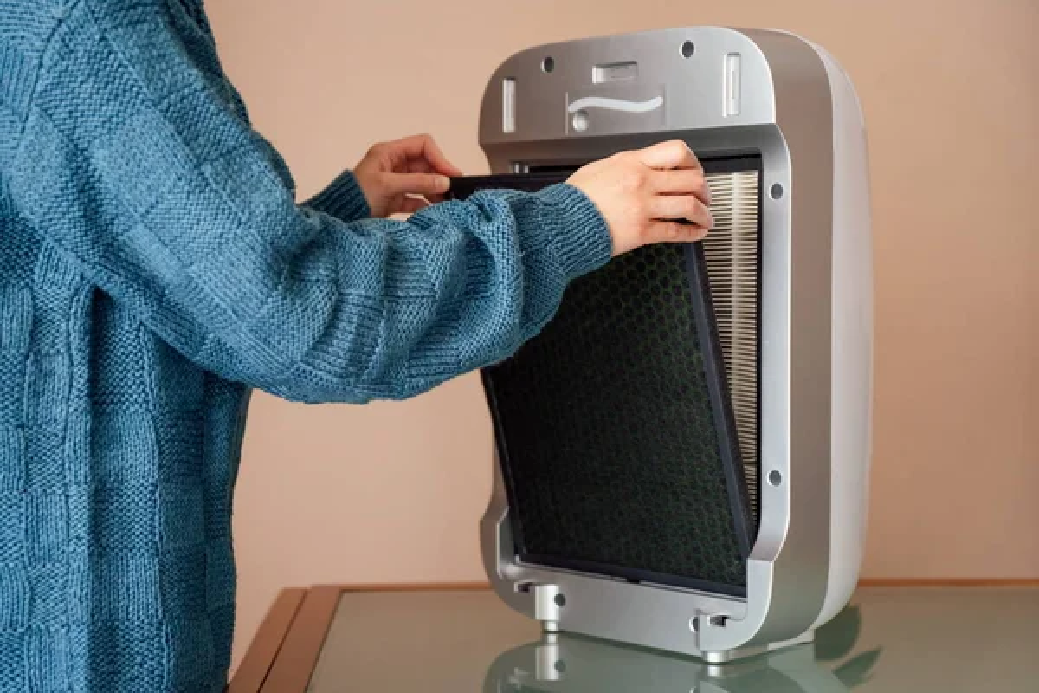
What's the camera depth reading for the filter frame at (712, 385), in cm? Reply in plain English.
The depth at the filter frame at (712, 385) is 181 centimetres.
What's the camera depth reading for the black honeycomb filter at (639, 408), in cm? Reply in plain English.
The depth at the black honeycomb filter at (639, 408) is 188 centimetres.
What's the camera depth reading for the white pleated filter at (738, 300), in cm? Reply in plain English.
The depth at the white pleated filter at (738, 300) is 183 centimetres.
